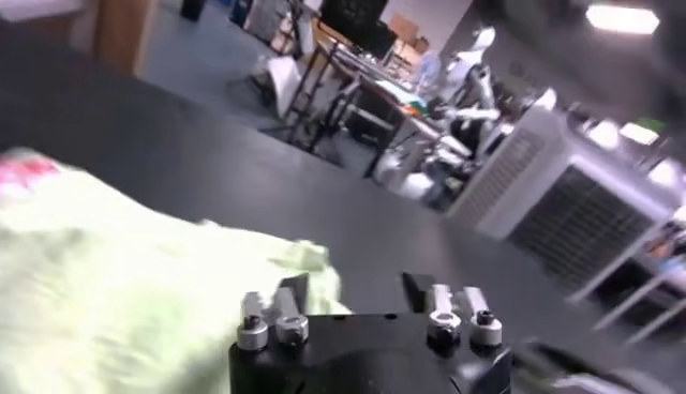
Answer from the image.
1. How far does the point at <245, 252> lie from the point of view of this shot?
About 30.1 centimeters
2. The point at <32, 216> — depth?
About 22.1 centimeters
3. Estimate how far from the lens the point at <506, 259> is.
About 75.6 centimeters
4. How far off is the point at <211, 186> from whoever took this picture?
About 41.2 centimeters
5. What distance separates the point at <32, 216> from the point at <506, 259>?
About 77.5 centimeters
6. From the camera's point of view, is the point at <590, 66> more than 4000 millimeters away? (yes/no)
Yes
